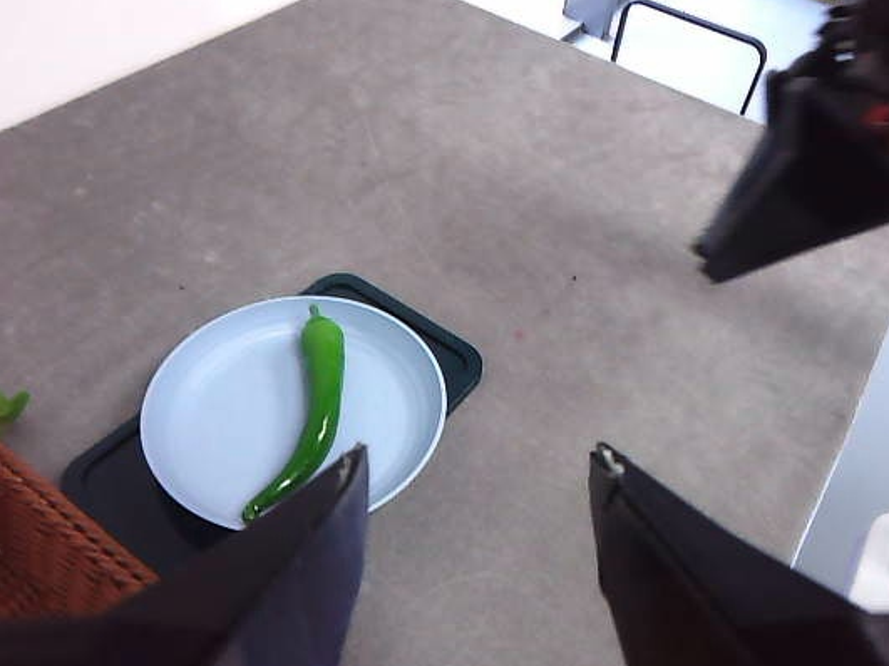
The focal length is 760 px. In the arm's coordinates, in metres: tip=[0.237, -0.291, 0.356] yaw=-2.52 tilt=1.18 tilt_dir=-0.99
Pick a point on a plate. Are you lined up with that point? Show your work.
Plate: at (210, 419)
Going straight down, the gripper lands: below the picture
Gap right in the picture ~ -0.163 m
Gap up in the picture ~ 0.259 m
Picture right, in the arm's axes = (cos(yaw), sin(yaw)) = (cos(-2.52), sin(-2.52)) = (-0.813, -0.582)
Picture up, in the arm's axes = (-sin(yaw), cos(yaw)) = (0.582, -0.813)
Move = gap right * picture right + gap up * picture up = -0.163 * (-0.813, -0.582) + 0.259 * (0.582, -0.813) = (0.283, -0.116) m
Target = tip + move = (0.237, -0.291) + (0.283, -0.116) = (0.520, -0.407) m
Length of the move = sqrt(0.283**2 + (-0.116)**2) = 0.306 m
Lined up (within 0.02 m)? 0.306 >= 0.02, so no
